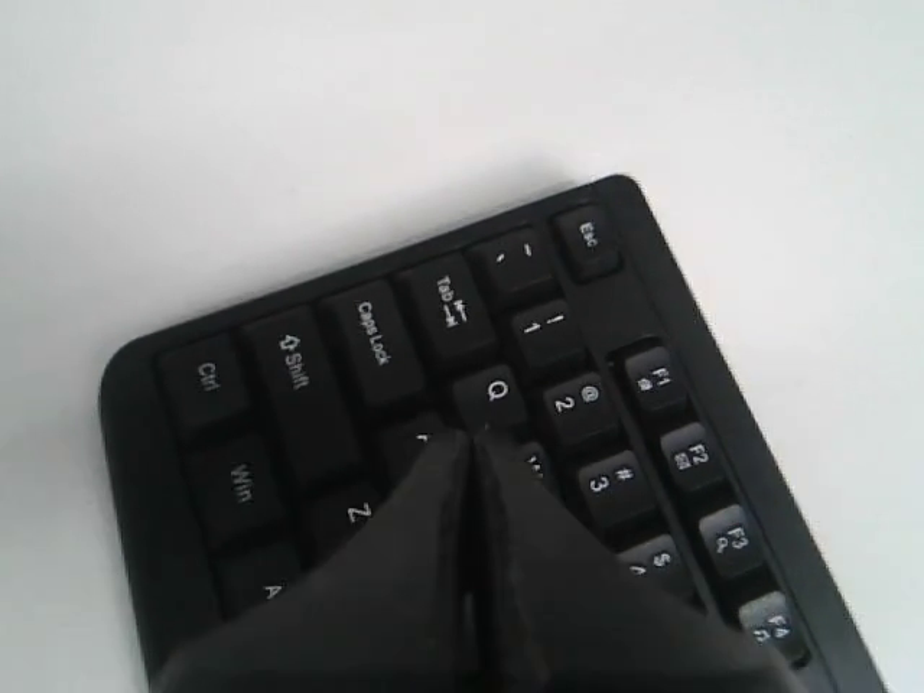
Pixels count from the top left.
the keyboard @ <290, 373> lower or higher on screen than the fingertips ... higher
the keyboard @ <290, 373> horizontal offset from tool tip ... left by 3.9 cm
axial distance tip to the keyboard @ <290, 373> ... 4.6 cm
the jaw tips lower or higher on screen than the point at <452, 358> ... lower
